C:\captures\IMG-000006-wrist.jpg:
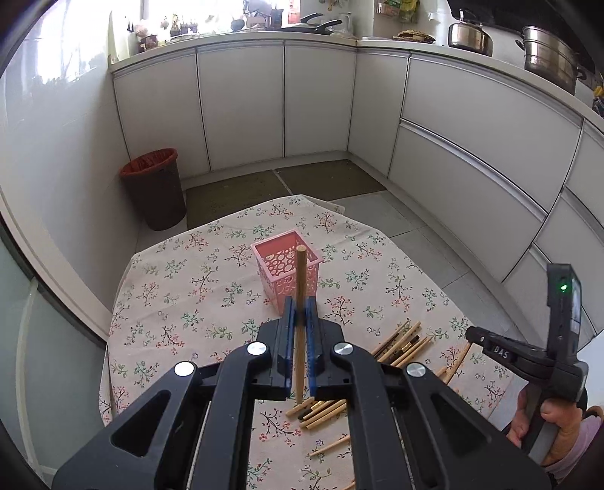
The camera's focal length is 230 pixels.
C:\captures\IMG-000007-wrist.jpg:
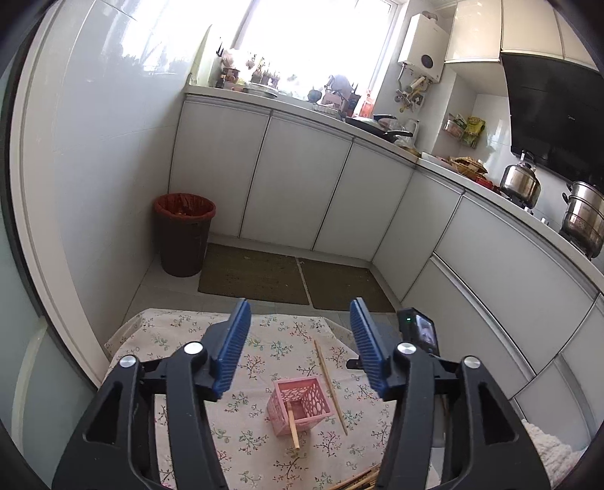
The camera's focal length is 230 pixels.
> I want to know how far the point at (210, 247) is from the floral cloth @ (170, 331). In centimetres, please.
80.5cm.
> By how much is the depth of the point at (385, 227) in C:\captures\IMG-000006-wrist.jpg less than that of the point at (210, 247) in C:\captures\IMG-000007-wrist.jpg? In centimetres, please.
22.1cm.
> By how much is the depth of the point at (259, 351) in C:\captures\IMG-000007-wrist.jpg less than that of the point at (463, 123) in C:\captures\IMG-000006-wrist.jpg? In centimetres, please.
13.0cm.
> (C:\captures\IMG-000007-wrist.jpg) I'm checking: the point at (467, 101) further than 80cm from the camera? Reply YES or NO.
YES.
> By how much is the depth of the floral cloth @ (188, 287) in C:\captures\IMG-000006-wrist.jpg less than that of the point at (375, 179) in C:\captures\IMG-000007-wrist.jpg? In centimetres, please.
75.0cm.
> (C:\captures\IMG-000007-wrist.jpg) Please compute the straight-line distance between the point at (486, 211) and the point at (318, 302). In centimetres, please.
85.0cm.
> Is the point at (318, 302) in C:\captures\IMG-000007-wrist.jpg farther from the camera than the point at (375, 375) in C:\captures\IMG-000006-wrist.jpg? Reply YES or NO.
YES.
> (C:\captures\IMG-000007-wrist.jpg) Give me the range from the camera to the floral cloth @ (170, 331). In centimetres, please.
41.3cm.
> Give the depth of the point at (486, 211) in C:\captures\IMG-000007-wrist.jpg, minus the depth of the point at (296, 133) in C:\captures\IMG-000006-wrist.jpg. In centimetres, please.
-45.3cm.
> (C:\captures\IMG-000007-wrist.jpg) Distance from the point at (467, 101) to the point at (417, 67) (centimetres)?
46.4cm.
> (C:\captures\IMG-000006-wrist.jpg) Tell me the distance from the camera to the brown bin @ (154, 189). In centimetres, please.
76.1cm.
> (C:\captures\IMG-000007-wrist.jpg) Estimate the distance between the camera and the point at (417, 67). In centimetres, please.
115.3cm.
